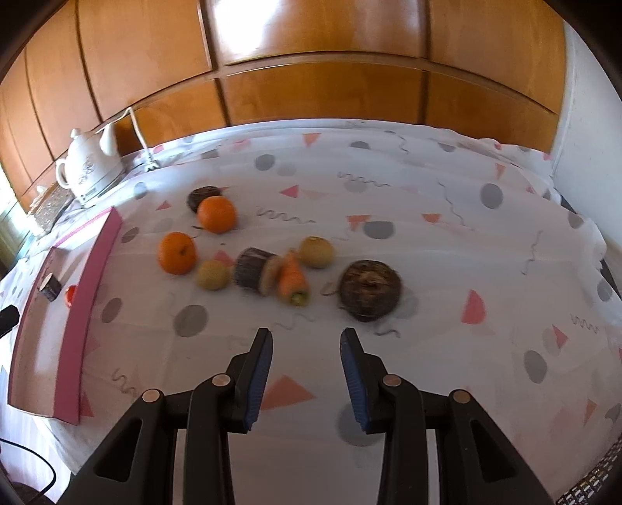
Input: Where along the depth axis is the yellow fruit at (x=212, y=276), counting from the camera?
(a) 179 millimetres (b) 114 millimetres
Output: a
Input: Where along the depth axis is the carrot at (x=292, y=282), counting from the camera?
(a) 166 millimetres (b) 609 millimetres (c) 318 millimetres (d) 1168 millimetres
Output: a
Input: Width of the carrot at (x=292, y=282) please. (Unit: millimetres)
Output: 18 millimetres
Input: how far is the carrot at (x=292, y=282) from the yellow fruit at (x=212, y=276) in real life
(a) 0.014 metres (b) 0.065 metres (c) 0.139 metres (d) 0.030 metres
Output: b
